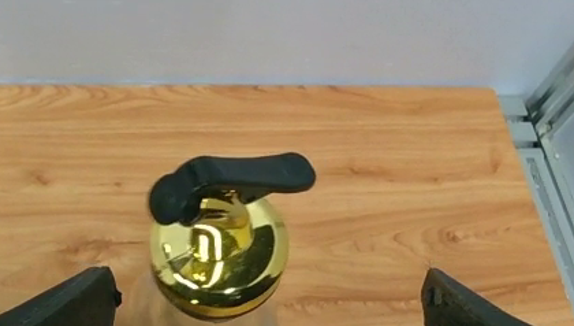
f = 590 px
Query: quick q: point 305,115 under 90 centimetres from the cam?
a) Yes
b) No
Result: a
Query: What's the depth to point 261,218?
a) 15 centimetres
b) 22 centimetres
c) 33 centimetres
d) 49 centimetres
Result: a
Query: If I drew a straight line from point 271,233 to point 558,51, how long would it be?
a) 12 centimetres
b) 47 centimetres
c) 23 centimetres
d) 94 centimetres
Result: b
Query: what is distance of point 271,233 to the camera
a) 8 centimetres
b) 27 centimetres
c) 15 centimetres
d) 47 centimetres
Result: c
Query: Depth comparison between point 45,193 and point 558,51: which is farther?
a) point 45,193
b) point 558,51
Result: b
